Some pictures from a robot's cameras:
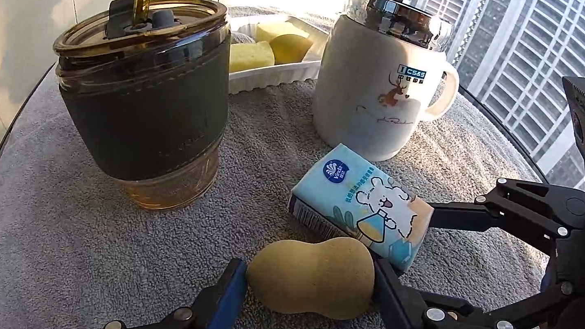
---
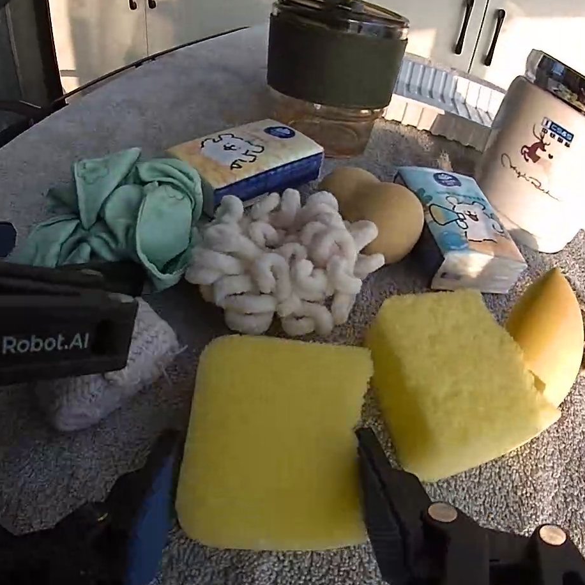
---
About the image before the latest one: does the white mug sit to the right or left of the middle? Right
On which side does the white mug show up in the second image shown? Right
